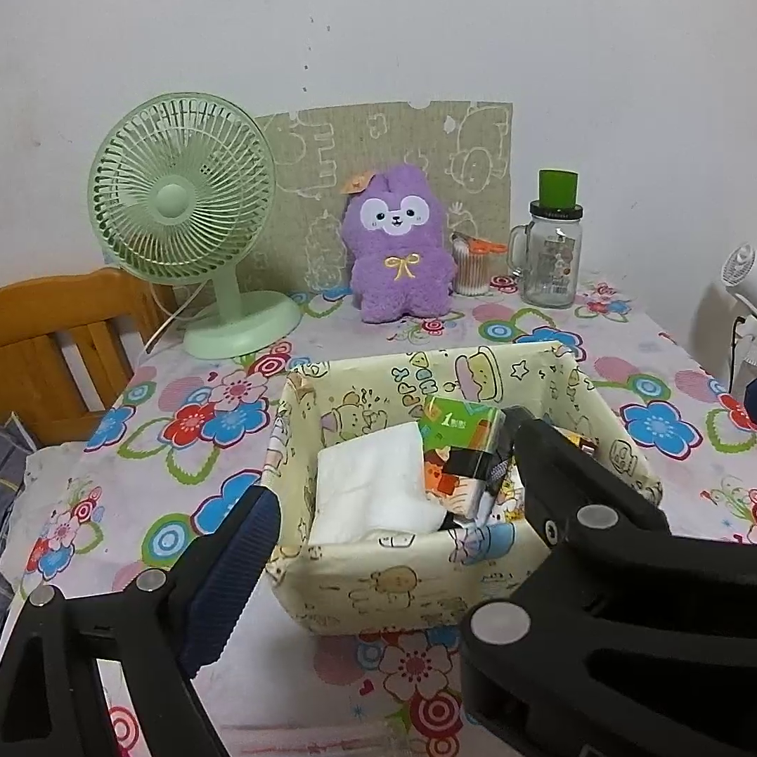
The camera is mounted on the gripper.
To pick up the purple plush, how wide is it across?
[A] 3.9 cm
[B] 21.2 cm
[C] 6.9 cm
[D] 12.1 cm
[D] 12.1 cm
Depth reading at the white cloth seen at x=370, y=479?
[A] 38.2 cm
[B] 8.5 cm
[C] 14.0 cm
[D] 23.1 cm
[D] 23.1 cm
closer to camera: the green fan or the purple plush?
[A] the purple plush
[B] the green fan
[B] the green fan
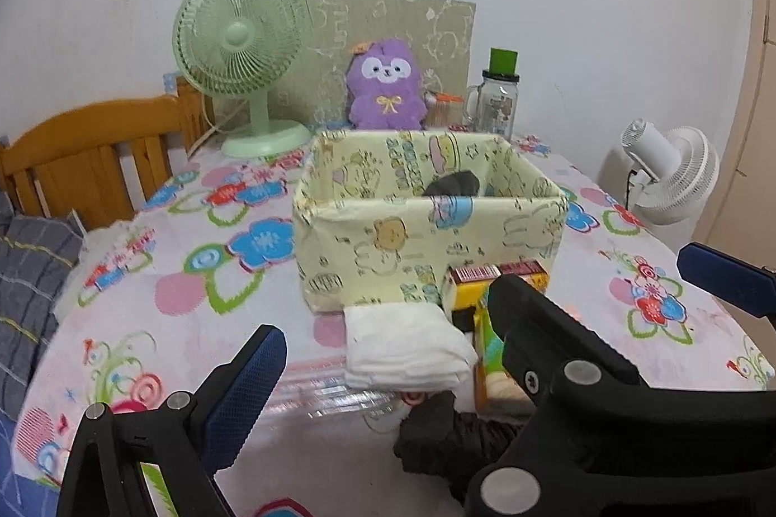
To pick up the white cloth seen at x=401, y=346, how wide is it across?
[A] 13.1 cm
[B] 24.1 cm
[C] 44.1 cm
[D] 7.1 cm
[D] 7.1 cm
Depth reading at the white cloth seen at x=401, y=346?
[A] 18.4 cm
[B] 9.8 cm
[A] 18.4 cm
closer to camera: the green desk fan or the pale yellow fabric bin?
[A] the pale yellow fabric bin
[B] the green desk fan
[A] the pale yellow fabric bin
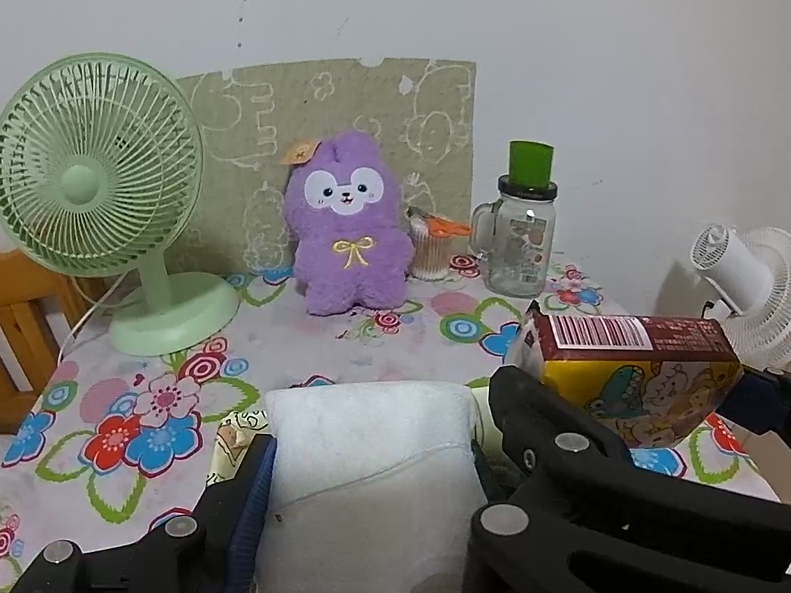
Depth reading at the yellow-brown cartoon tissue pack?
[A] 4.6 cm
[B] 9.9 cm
[B] 9.9 cm
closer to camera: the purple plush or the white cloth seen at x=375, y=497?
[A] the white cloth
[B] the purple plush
[A] the white cloth
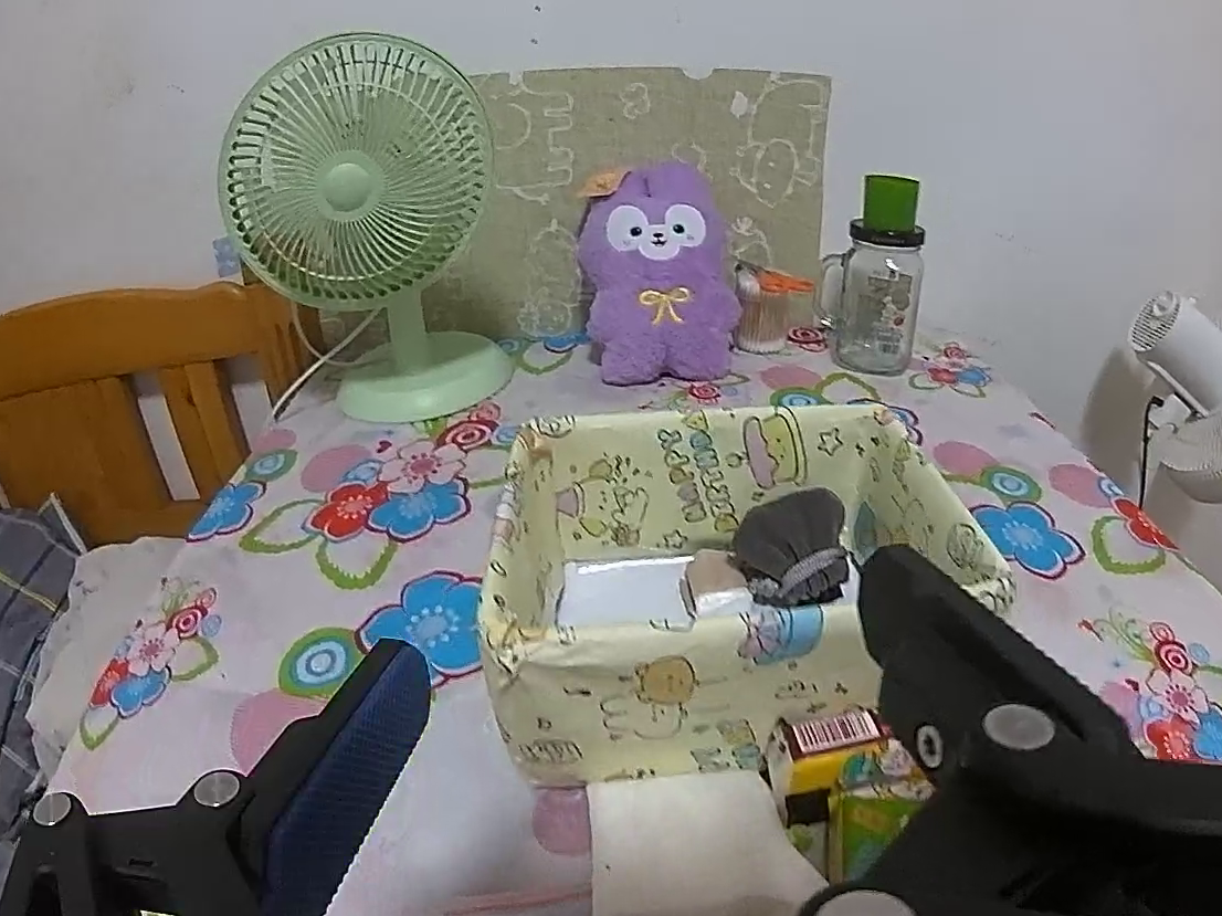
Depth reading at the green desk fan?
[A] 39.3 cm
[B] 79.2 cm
[A] 39.3 cm
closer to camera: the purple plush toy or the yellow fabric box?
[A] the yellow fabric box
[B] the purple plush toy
[A] the yellow fabric box
